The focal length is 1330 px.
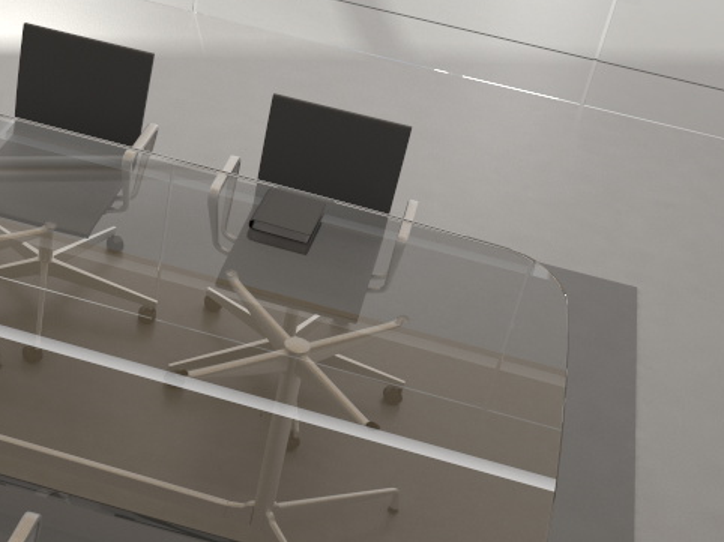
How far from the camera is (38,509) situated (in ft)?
11.3

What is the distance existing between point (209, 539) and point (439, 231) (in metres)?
1.35

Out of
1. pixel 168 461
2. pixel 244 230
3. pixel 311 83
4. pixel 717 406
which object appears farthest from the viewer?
pixel 311 83

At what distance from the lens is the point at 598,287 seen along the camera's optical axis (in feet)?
16.2

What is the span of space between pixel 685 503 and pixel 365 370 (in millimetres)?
1438

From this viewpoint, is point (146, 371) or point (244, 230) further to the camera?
point (244, 230)

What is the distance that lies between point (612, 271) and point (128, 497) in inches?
115

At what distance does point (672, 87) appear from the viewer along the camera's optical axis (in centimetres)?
617

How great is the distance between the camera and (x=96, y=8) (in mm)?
6205

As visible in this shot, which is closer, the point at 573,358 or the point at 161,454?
the point at 161,454

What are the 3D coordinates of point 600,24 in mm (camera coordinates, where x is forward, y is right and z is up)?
(6075, 1051, 1095)

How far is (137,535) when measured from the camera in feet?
11.3

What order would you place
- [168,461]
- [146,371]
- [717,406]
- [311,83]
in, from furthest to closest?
1. [311,83]
2. [717,406]
3. [146,371]
4. [168,461]

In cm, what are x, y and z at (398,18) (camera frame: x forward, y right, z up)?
(621, 17, 116)

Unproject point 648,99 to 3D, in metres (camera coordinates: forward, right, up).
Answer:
(6.22, 1.29, 0.78)

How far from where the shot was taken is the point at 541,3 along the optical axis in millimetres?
6071

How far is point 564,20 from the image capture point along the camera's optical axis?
6.09 meters

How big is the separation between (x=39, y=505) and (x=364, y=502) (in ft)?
3.87

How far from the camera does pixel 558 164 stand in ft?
18.8

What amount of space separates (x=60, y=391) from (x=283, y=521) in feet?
1.84

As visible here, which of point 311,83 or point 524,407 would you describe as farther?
point 311,83

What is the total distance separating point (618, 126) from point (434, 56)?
893 mm

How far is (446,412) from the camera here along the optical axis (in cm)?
295
